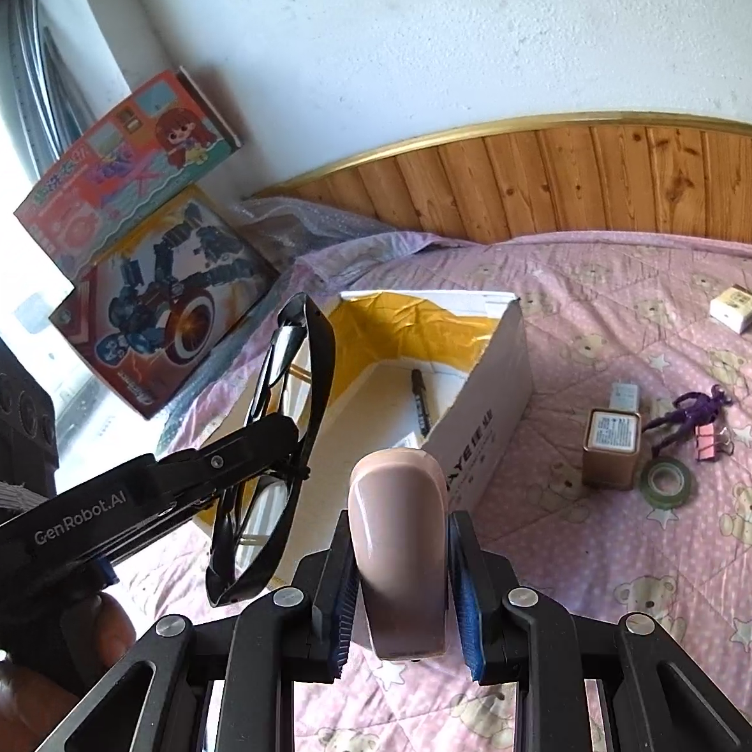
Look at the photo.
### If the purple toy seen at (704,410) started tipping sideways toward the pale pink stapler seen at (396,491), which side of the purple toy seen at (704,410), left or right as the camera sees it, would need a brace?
left

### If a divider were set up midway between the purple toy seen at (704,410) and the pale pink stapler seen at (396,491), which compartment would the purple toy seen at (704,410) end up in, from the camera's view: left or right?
right

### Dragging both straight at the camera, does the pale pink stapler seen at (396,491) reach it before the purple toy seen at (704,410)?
yes

